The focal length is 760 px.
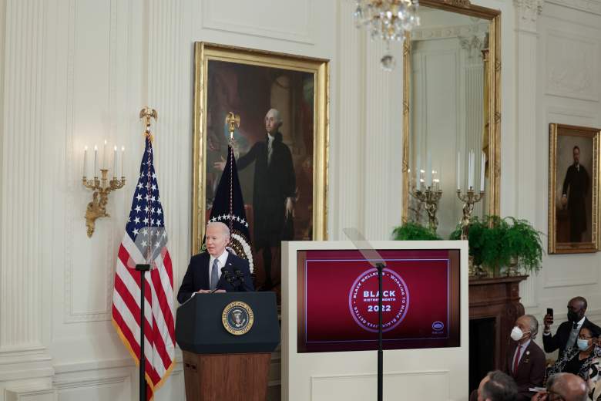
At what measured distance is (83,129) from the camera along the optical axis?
666cm

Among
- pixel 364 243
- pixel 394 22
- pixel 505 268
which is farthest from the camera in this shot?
pixel 505 268

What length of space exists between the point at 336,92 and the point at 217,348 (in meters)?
3.44

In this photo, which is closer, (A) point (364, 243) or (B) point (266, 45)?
(A) point (364, 243)

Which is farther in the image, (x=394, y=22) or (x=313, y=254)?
(x=313, y=254)

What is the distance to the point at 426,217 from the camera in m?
8.75

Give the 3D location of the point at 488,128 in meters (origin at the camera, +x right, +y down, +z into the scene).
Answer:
(2.30, -0.88, 9.27)

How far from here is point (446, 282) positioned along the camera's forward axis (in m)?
7.41

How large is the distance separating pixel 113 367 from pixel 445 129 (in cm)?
464

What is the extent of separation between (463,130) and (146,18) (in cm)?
406

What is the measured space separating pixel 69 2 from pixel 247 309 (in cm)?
313

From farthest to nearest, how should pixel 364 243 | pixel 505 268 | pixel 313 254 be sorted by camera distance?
pixel 505 268
pixel 313 254
pixel 364 243

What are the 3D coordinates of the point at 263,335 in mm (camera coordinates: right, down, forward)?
(-284, 1049, 5871)

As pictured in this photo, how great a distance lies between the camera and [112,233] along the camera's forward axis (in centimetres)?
676

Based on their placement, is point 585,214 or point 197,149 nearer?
point 197,149

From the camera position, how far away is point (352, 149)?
26.8ft

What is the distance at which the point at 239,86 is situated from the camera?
24.5 feet

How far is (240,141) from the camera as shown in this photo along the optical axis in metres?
7.49

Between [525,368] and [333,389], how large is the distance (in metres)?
1.80

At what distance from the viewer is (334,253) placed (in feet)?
23.0

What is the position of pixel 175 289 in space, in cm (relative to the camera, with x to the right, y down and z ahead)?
(-118, 84, 712)

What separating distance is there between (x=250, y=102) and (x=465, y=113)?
2.94 meters

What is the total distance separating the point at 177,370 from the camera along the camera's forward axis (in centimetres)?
711
